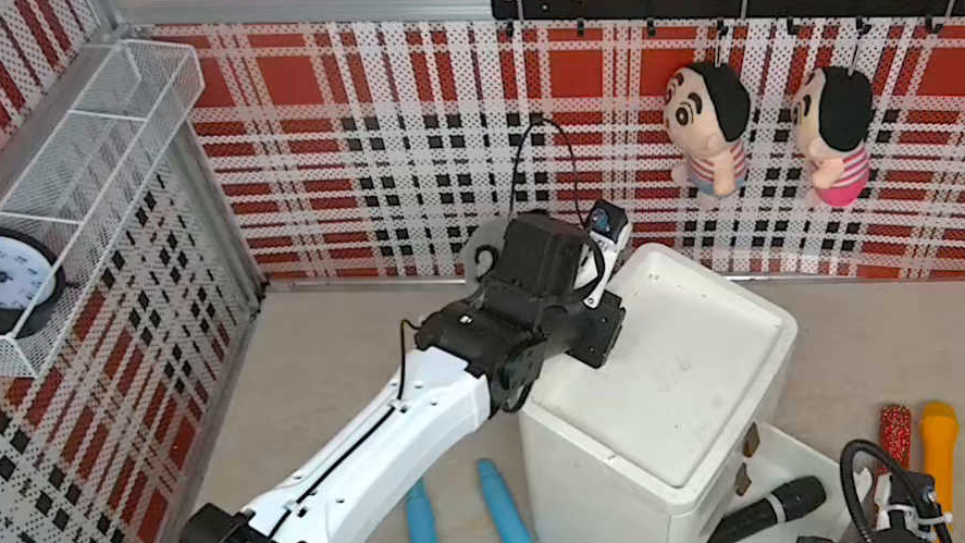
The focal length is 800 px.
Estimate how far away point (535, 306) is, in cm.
62.7
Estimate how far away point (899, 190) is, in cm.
116.9
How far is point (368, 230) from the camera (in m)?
1.215
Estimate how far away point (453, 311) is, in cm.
60.9
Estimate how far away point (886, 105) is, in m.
1.056
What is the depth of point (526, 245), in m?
0.624
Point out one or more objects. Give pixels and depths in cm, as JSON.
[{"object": "plush doll blue shorts", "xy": [707, 111], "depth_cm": 93.0}, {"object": "plush doll pink shorts", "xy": [834, 108], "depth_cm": 94.4}]
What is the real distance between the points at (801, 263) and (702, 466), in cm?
63.2
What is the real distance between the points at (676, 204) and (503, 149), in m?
0.271
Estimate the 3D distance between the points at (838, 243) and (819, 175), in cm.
27.1
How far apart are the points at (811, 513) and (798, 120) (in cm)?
47.7
